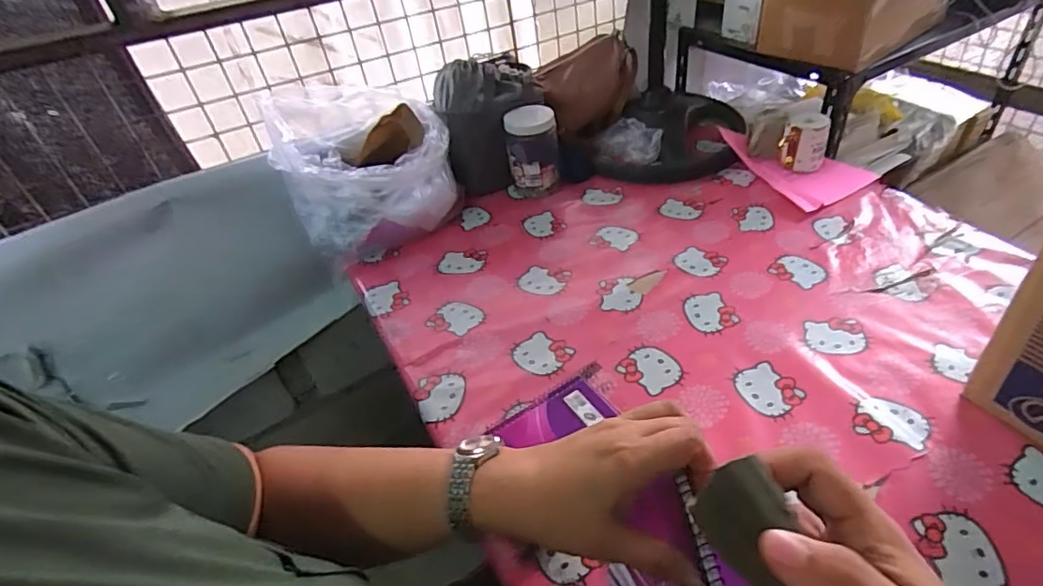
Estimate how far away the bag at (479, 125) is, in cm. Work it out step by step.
Edges: (488, 57), (488, 195)
Real size ≈ 27.7 cm
Apparent size = 195 − 57 = 138 px
Focal length ≈ 550 px
Depth = focal length × real size ÷ apparent size = 550 × 27.7 ÷ 138 = 110.4 cm
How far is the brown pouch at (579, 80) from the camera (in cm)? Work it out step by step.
Edges: (544, 103), (634, 54)
Real size ≈ 22.6 cm
Apparent size = √((634 − 544)² + (103 − 54)²) = 102 px
Depth = focal length × real size ÷ apparent size = 550 × 22.6 ÷ 102 = 121.9 cm
